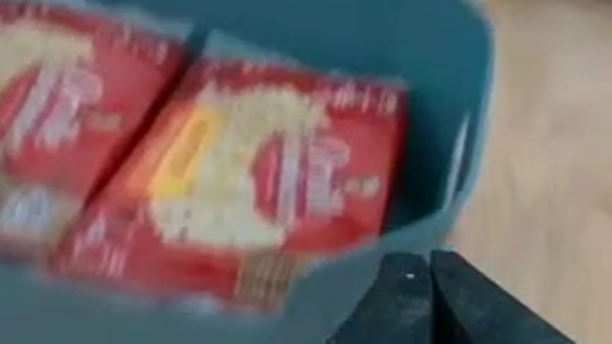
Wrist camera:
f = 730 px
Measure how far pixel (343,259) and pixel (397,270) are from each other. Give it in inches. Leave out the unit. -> 3.8
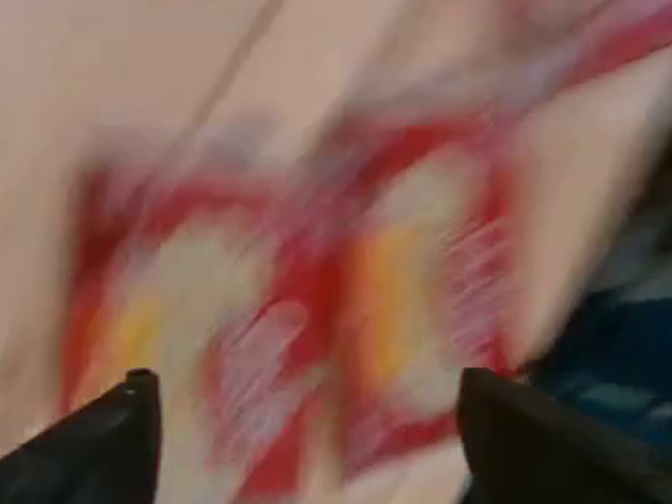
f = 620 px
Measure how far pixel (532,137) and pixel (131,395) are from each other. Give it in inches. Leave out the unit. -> 11.5
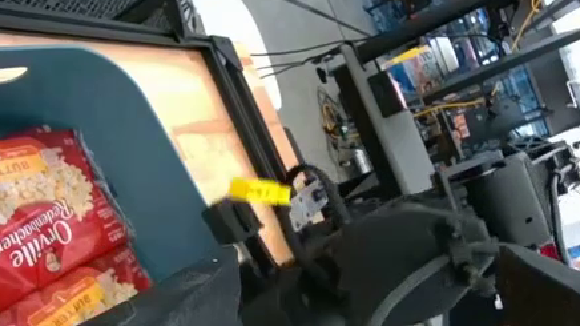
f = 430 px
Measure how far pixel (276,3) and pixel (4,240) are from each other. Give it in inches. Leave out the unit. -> 148.7
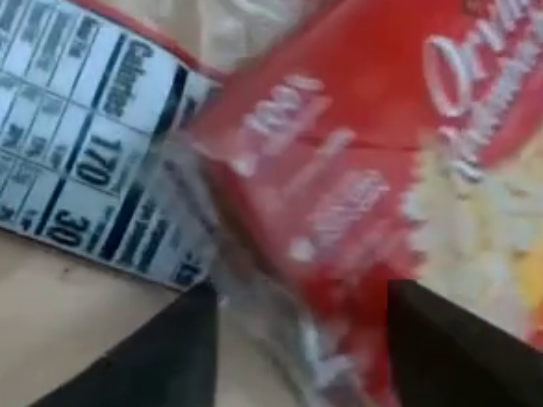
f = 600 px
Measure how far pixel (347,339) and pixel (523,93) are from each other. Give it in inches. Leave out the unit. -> 2.8
